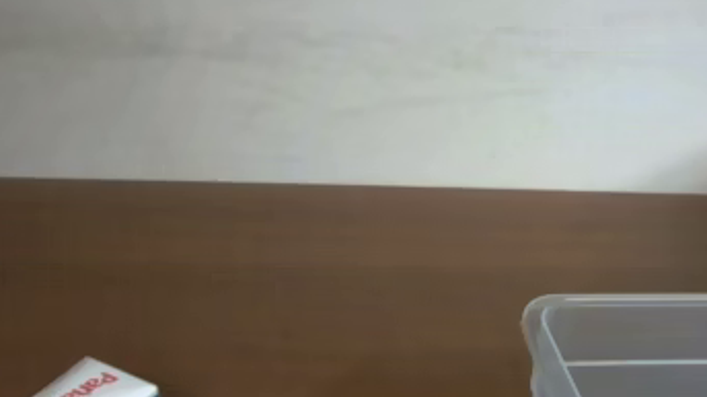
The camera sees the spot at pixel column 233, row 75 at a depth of 61 centimeters.
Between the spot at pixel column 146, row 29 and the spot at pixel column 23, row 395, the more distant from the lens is the spot at pixel column 146, row 29.
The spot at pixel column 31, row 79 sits 61 centimeters from the camera.
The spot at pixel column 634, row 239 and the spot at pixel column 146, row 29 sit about 46 centimeters from each other.
